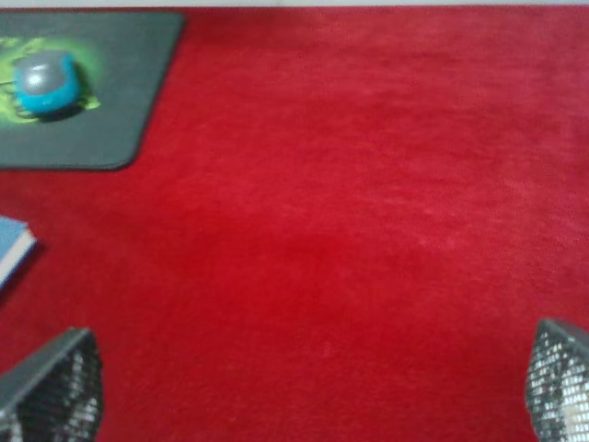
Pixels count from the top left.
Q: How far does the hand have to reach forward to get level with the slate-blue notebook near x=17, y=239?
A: 304 mm
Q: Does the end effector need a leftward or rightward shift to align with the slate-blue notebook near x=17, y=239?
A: left
